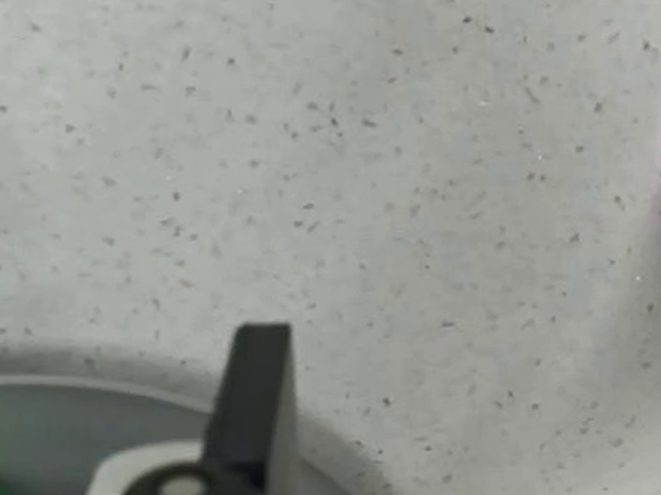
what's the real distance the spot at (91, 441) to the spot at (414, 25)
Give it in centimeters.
14.3
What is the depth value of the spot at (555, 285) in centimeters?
35.3
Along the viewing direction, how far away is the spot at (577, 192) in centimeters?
34.1
